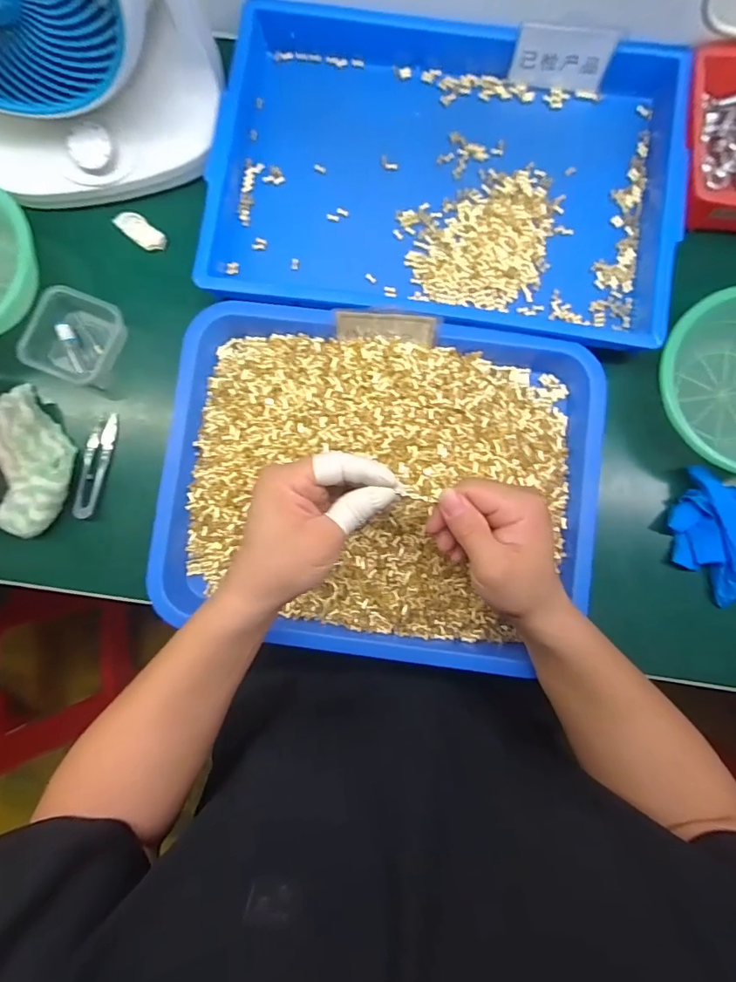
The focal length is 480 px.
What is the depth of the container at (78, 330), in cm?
47.1
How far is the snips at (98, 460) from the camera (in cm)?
46.9
